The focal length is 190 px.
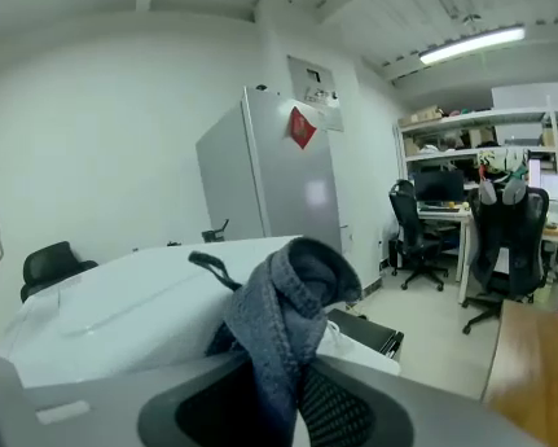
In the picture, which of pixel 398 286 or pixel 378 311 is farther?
pixel 398 286

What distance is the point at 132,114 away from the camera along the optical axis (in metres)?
0.968

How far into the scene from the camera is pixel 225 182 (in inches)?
36.11

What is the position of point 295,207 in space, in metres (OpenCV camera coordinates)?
(0.071, -0.067, 0.836)

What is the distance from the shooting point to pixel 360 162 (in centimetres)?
170.3

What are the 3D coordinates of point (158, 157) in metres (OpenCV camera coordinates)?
(-0.714, -0.415, 1.064)

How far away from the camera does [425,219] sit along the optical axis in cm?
202.4

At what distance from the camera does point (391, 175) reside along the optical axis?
2.404 m

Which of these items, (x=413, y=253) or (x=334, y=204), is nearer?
(x=334, y=204)

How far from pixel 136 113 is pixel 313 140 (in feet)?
3.460

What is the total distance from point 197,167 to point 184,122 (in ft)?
1.015

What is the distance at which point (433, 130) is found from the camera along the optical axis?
223.6 centimetres

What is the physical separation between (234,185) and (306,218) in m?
0.349

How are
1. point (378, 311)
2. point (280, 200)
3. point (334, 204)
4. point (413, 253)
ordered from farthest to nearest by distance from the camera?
point (413, 253) → point (378, 311) → point (334, 204) → point (280, 200)

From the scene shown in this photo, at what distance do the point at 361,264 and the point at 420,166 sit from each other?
223.5cm

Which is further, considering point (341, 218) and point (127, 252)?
point (341, 218)

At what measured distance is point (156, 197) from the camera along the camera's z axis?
106.0 cm

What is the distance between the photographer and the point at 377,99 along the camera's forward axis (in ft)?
7.483

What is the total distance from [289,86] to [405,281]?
208.0 centimetres

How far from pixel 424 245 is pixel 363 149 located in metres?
1.084

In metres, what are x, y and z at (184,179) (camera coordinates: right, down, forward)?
(-0.578, -0.283, 1.148)

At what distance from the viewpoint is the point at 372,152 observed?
210.6cm

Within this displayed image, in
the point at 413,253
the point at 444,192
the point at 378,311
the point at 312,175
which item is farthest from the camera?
the point at 444,192
